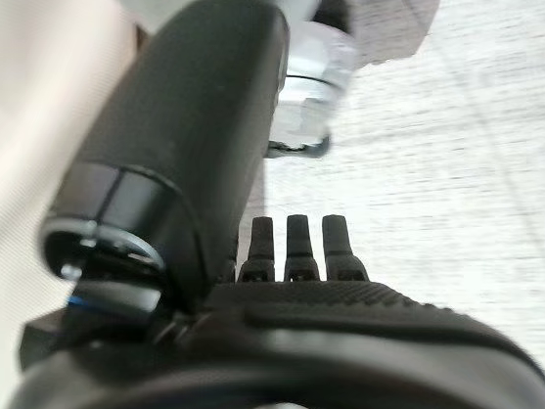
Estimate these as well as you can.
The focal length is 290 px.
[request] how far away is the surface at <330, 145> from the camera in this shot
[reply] 56.7cm
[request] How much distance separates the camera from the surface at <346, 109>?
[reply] 56.1cm
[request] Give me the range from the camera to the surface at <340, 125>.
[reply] 56.3cm
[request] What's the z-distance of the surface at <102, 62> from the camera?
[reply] 37.9cm
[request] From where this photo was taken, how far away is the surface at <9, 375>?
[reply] 31.2cm
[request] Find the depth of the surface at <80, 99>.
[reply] 35.9cm
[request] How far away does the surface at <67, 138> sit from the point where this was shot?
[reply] 34.8cm
